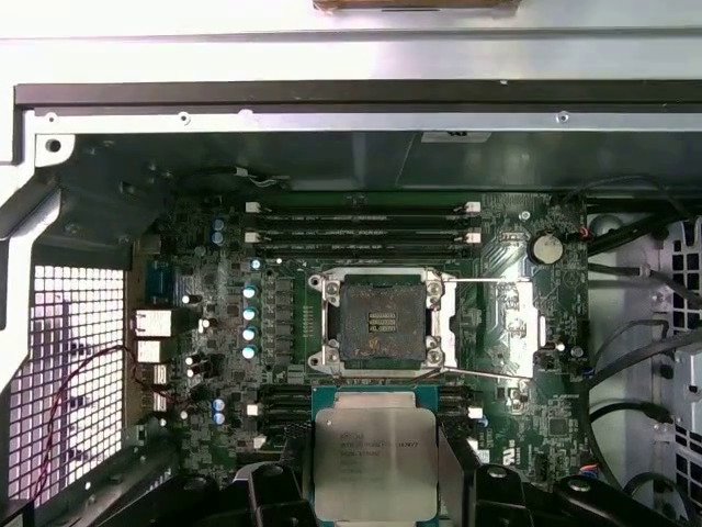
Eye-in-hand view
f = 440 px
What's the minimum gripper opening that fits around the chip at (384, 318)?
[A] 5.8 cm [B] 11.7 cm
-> A
